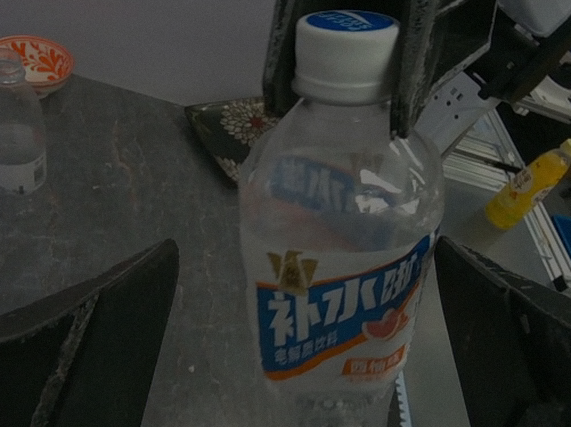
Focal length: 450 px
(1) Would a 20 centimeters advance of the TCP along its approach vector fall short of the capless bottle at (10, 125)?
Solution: Yes
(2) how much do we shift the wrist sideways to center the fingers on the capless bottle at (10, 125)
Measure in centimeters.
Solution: left 30.3
